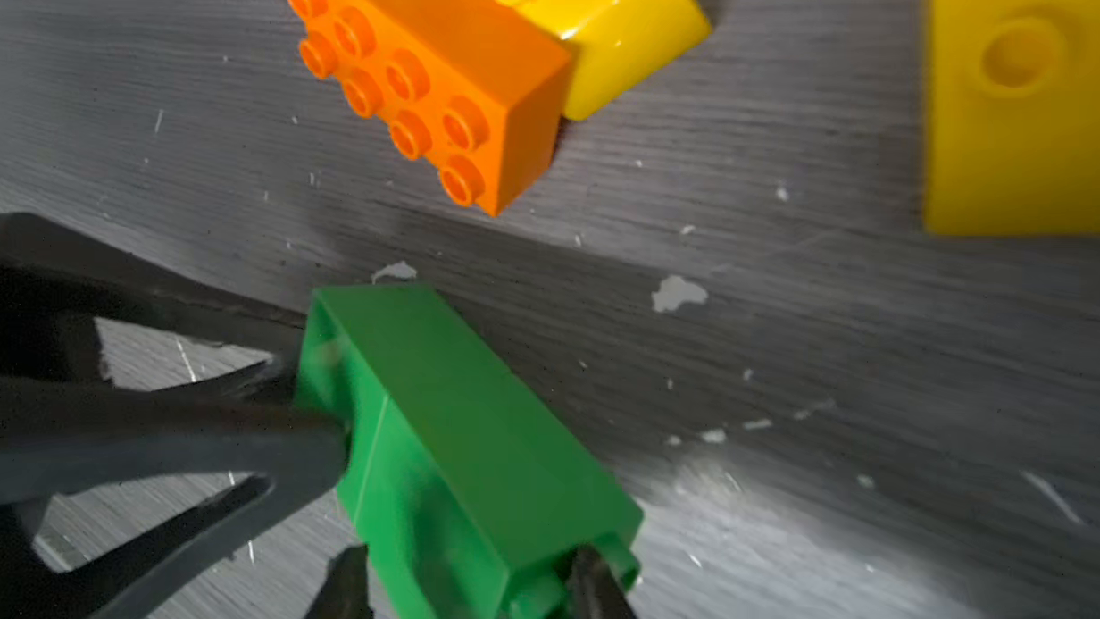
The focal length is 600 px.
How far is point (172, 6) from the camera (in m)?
0.201
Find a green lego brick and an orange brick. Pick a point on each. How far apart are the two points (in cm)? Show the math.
Green lego brick: at (475, 492), depth ≈ 9.6 cm
Orange brick: at (439, 64), depth ≈ 10.9 cm
Gap in the image plane ≈ 6.8 cm
Depth gap = 10.9 - 9.6 = 1.3 cm
Distance = √(gap in the image plane² + depth gap²) = √(6.8² + 1.3²) = 6.9 cm
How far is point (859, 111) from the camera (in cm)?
10.4
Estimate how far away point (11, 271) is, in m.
0.129
